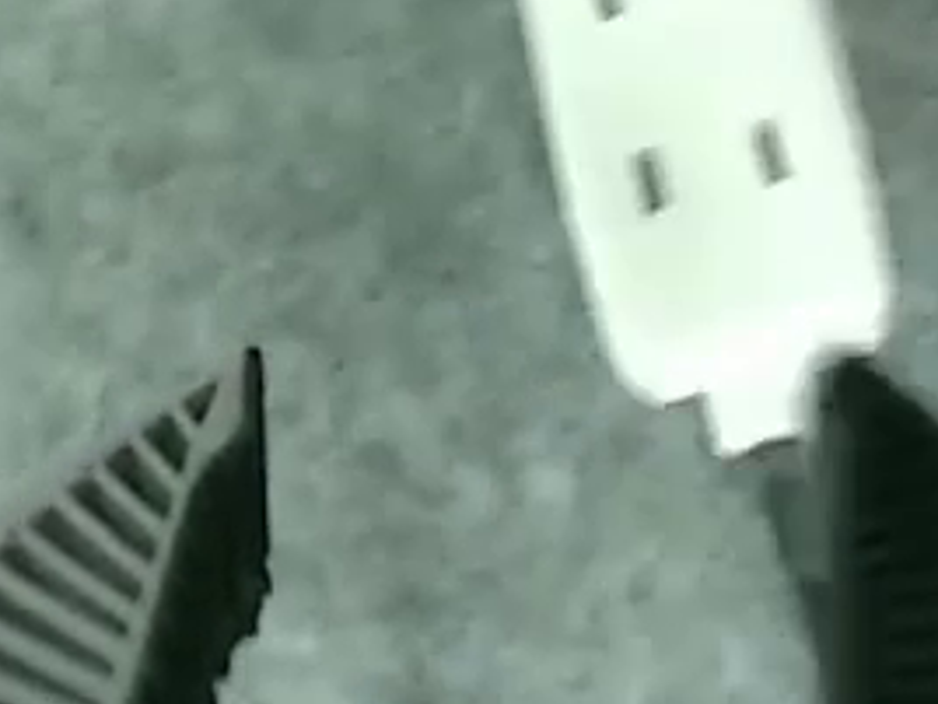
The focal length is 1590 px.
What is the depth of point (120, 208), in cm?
17.0
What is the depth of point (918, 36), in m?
0.158
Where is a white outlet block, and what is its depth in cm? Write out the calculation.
Position in the image: (708, 148)
Opposite edges: (565, 211), (863, 133)
Apparent size = √((863 − 565)² + (211 − 133)²) = 308 px
Physical size ≈ 3.0 cm
Depth = focal length × physical size ÷ apparent size = 1590 × 3.0 ÷ 308 = 15.5 cm
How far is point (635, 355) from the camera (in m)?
0.162
